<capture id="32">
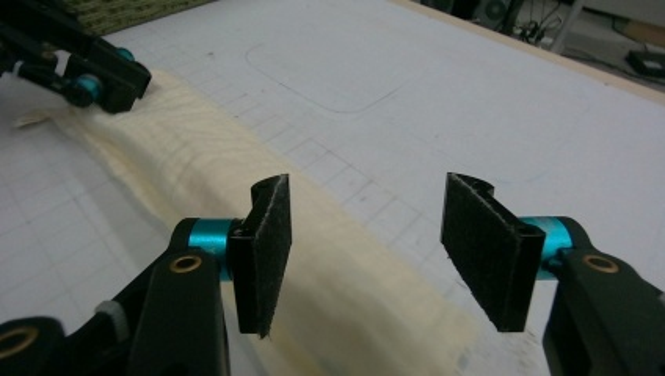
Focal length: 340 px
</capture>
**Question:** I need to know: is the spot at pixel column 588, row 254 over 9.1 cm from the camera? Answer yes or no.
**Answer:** No

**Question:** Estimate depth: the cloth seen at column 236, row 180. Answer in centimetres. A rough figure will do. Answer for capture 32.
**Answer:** 19 cm

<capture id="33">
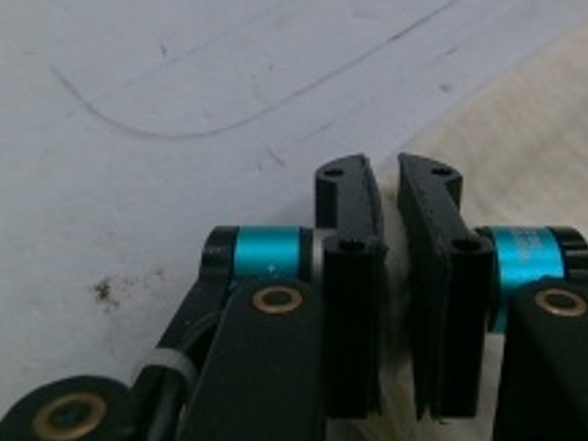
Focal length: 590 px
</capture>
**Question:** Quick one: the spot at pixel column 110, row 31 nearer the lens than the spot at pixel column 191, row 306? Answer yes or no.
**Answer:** No

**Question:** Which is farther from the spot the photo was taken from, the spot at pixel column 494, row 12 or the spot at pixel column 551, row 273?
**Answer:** The spot at pixel column 494, row 12

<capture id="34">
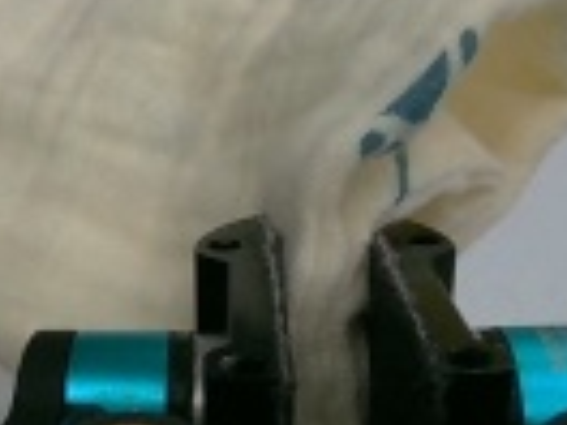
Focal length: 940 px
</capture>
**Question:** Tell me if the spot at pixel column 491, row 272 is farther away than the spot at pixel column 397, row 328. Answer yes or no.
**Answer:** Yes

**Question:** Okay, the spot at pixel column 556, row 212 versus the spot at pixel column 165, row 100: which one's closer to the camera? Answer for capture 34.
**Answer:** The spot at pixel column 165, row 100

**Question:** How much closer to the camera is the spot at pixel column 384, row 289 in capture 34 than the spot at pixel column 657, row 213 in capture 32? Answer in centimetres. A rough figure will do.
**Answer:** 12 cm

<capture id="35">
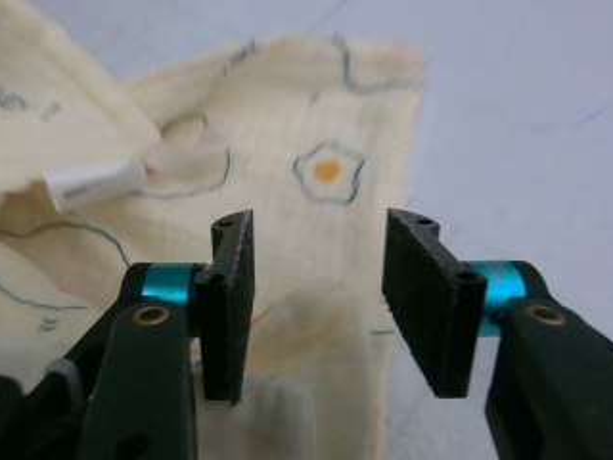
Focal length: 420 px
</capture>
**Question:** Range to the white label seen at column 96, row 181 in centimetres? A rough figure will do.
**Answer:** 16 cm

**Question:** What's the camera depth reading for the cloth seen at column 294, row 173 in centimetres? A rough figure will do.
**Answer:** 18 cm

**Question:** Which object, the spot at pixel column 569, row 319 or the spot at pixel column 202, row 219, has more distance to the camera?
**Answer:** The spot at pixel column 202, row 219

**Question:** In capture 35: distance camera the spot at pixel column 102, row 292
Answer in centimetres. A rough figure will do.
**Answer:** 14 cm

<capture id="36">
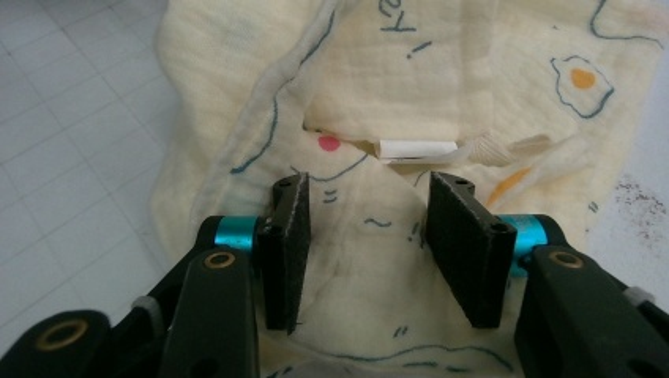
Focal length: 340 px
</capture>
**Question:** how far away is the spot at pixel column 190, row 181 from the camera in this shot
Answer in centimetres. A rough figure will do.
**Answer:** 11 cm

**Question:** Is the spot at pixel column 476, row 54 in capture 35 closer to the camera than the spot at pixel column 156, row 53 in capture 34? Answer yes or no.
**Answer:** No

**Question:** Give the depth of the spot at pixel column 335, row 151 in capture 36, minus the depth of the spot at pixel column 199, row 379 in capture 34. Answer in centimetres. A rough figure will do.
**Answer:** 3 cm

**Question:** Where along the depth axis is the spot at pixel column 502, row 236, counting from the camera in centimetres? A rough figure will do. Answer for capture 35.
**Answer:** 17 cm

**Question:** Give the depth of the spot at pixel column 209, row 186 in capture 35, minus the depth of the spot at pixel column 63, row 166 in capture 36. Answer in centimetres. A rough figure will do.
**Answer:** 5 cm

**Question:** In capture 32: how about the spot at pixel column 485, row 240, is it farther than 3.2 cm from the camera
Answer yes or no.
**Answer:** Yes

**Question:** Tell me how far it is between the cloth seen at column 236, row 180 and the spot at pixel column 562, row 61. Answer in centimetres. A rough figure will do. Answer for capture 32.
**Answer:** 37 cm

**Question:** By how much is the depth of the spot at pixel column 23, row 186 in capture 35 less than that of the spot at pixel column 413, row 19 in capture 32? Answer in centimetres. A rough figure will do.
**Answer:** 25 cm

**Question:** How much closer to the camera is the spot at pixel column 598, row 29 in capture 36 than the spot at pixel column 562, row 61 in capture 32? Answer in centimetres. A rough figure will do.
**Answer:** 19 cm

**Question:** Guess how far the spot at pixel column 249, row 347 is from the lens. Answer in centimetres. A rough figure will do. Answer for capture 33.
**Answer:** 6 cm

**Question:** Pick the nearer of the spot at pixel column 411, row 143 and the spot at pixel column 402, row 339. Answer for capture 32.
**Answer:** The spot at pixel column 402, row 339

